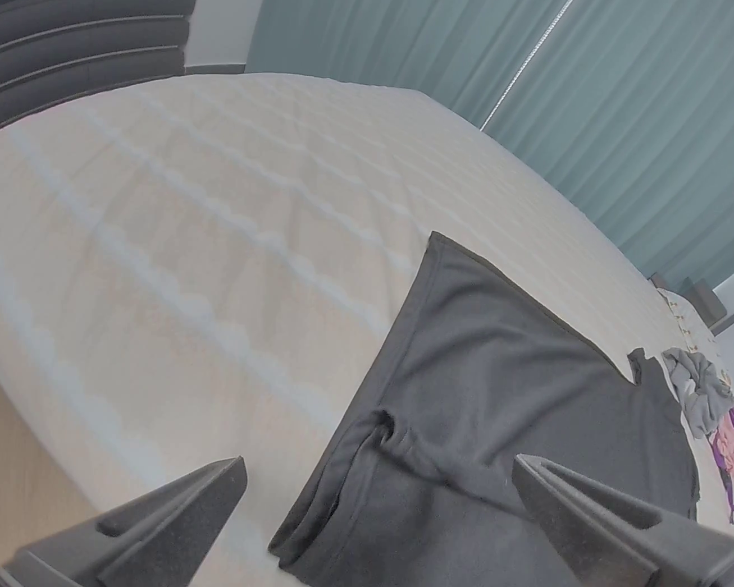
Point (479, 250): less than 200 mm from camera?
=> no
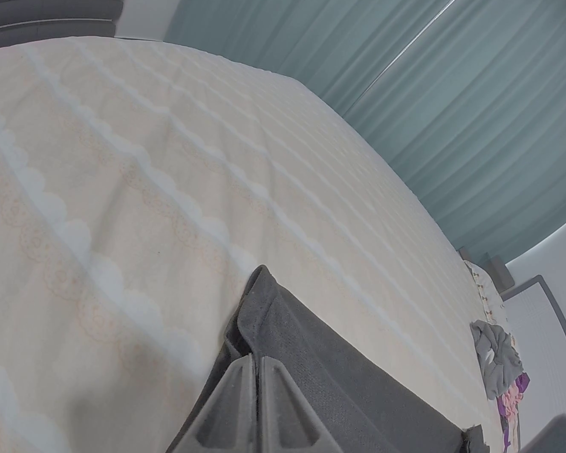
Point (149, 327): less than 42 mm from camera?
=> no
